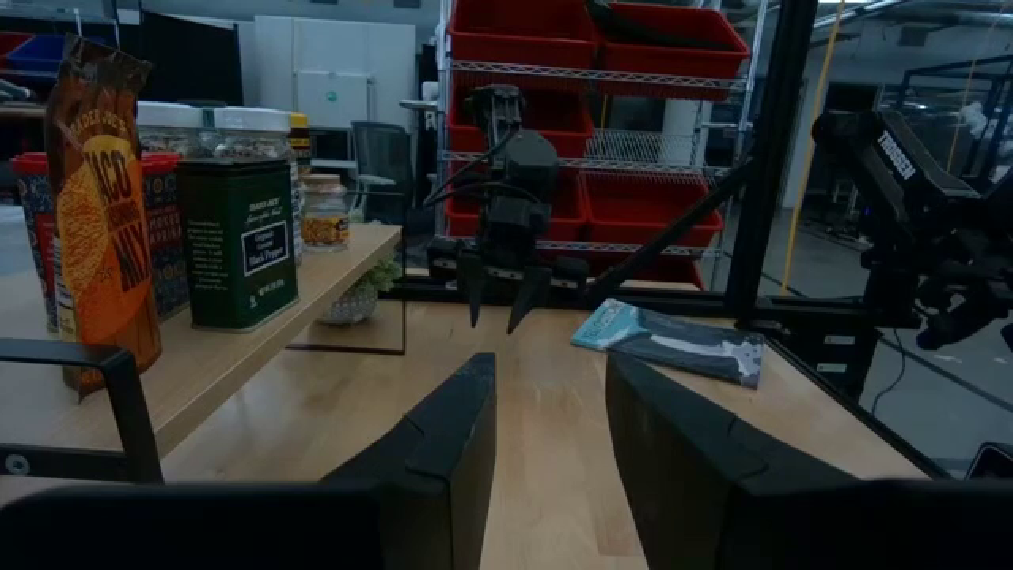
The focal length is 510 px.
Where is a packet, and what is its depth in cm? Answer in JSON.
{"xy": [106, 311], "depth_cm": 18.9}
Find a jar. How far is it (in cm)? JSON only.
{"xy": [325, 216], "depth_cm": 40.4}
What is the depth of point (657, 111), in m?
2.348
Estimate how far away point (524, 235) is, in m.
0.564
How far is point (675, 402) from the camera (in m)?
0.080
